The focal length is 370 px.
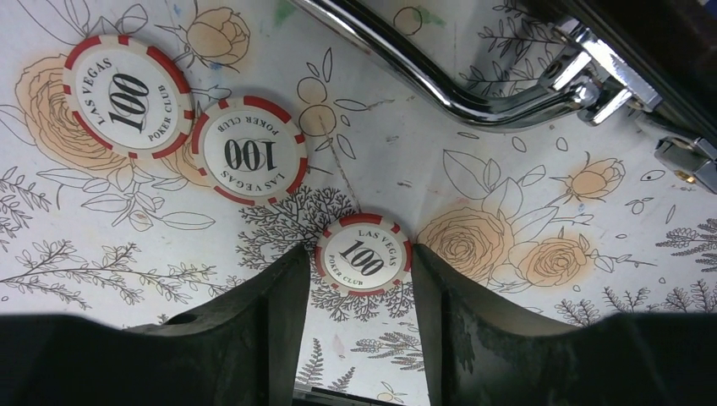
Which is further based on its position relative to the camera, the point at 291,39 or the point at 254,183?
the point at 254,183

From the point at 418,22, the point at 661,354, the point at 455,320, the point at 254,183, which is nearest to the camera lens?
the point at 661,354

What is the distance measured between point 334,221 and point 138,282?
0.305 ft

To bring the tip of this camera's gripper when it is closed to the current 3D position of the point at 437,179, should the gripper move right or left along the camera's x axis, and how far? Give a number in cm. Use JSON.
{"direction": "right", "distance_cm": 2.9}

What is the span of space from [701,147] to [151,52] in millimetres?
157

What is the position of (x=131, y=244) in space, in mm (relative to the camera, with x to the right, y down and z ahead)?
(-95, 15, 149)

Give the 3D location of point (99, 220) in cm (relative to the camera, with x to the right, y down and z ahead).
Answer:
(-10.4, 0.5, 14.3)

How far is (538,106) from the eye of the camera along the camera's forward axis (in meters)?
0.099

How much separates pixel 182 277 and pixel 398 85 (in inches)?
4.74

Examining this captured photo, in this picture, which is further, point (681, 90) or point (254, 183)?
point (254, 183)

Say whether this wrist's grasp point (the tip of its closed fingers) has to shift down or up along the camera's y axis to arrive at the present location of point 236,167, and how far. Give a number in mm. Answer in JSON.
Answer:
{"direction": "up", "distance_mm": 33}

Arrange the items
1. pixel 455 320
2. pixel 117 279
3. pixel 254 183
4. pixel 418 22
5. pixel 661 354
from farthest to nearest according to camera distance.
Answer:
pixel 117 279 > pixel 254 183 > pixel 418 22 > pixel 455 320 > pixel 661 354

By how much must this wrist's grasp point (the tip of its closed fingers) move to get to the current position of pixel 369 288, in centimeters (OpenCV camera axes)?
(0.4, 1.7, 0.9)

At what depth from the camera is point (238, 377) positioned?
0.214 feet

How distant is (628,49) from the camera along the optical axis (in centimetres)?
8.1

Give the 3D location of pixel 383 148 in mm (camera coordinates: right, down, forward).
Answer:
(8, -21, 130)

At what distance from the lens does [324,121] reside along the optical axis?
12.5 centimetres

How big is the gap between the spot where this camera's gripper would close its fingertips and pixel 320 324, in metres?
0.048

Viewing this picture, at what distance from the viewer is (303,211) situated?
0.142 m

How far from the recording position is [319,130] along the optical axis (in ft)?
0.415

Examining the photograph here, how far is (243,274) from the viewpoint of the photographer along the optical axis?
0.158 metres

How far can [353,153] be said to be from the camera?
0.131 metres

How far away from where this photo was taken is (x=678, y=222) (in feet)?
0.480

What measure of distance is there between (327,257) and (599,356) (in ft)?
0.392

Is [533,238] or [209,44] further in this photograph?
[533,238]

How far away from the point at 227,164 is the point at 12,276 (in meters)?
0.116

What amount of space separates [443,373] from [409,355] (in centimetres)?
9.9
